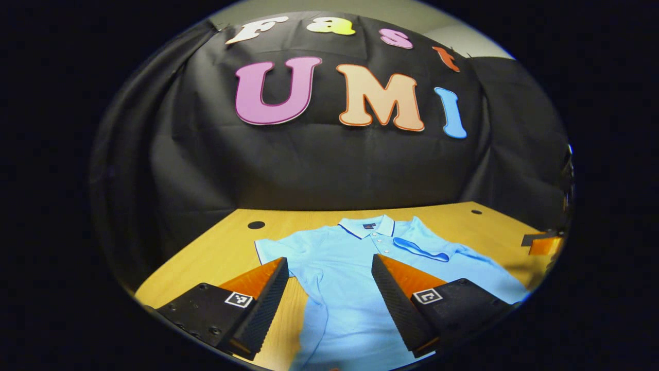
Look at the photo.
Question: Please tell me the depth of point <368, 214> as seen from the camera.
A) 6.2cm
B) 54.6cm
C) 26.5cm
D) 12.9cm
Answer: B) 54.6cm

Question: How far away from the viewer does point <416, 273> sit?
A) 9.7cm
B) 14.2cm
Answer: A) 9.7cm

Question: For this image, determine the depth of point <451, 216>.
A) 19.3cm
B) 30.2cm
C) 73.8cm
D) 47.2cm
Answer: D) 47.2cm

Question: How far does the camera sit from point <296, 171>?
A) 79.9cm
B) 52.4cm
C) 34.4cm
Answer: B) 52.4cm

Question: What is the depth value of point <456, 166>?
A) 54.4cm
B) 88.3cm
Answer: A) 54.4cm

Question: From the camera's point of view, is point <422, 148> or point <408, 291> farther away?
A) point <408, 291>
B) point <422, 148>
Answer: B) point <422, 148>

Question: Estimate the real-world distance between point <408, 291> and point <456, 166>.
A) 227.2cm
B) 71.2cm
C) 104.8cm
D) 154.3cm
Answer: B) 71.2cm

Question: Measure the straight-line distance from point <416, 273> to point <422, 148>.
A) 258.7cm
B) 56.5cm
C) 26.4cm
D) 120.9cm
Answer: B) 56.5cm

